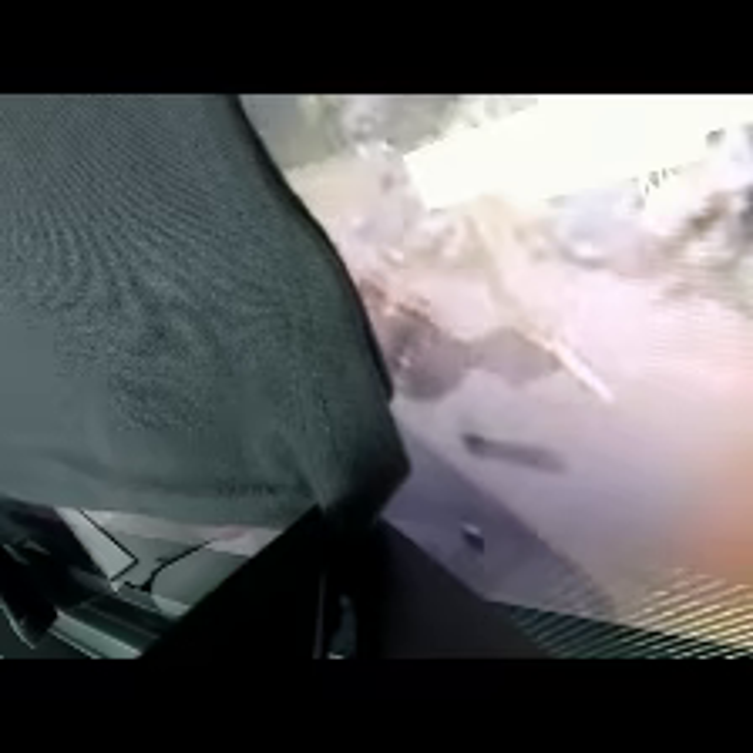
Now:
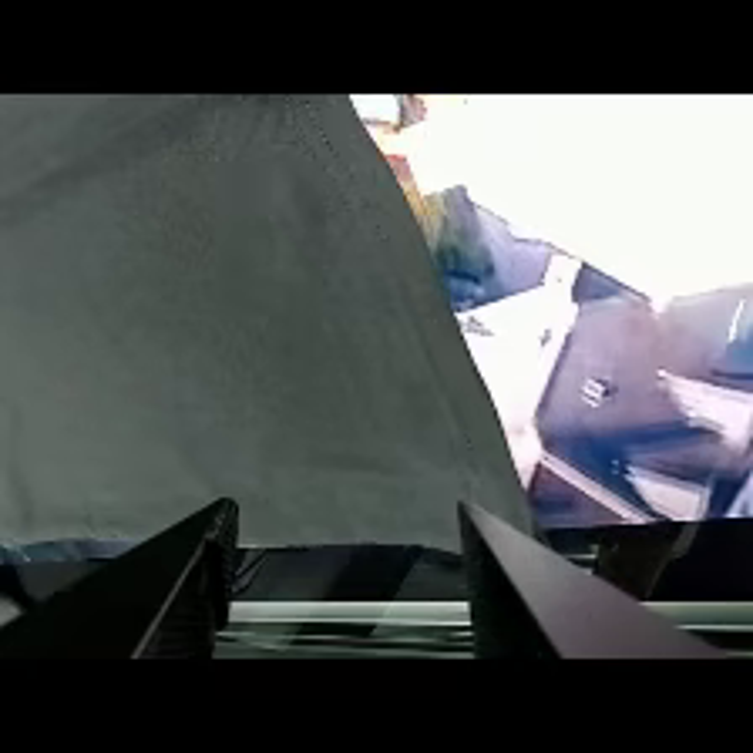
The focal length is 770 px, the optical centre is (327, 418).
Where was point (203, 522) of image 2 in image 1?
on the gripper
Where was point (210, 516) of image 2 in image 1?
on the gripper
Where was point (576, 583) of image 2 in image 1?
on the gripper
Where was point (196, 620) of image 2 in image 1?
on the gripper
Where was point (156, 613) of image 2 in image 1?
on the gripper
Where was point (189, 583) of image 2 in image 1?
on the gripper
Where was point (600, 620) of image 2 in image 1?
on the gripper
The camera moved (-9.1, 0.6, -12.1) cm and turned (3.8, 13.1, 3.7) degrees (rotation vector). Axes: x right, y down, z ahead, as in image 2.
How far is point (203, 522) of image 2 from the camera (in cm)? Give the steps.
Same point in image 1: it moves with the camera, so can't triangulate
Estimated depth ~ 14.8 cm
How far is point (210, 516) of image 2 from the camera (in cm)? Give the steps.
Same point in image 1: it moves with the camera, so can't triangulate
Estimated depth ~ 15.2 cm
